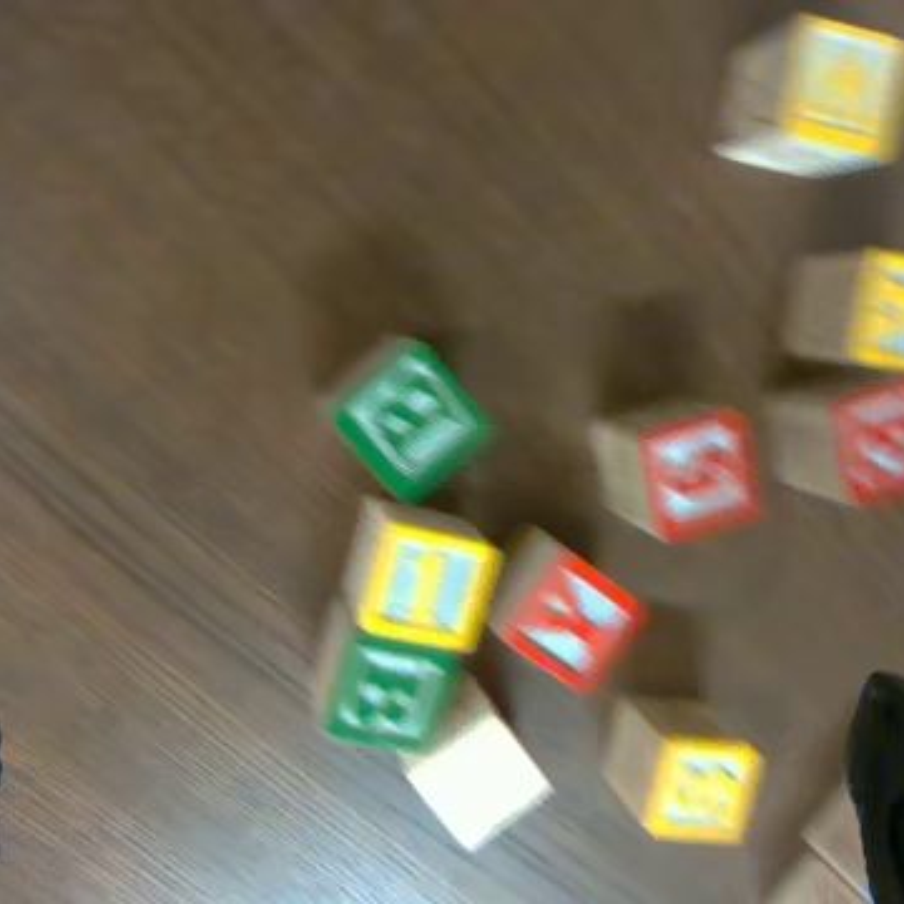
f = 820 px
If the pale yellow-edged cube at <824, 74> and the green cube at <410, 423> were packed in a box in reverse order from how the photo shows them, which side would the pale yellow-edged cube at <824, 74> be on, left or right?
Left
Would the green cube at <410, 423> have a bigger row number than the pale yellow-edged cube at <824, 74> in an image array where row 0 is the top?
Yes
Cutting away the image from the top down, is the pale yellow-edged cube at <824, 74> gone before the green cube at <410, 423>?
Yes
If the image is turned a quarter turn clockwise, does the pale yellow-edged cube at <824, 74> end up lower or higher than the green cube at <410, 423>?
Lower
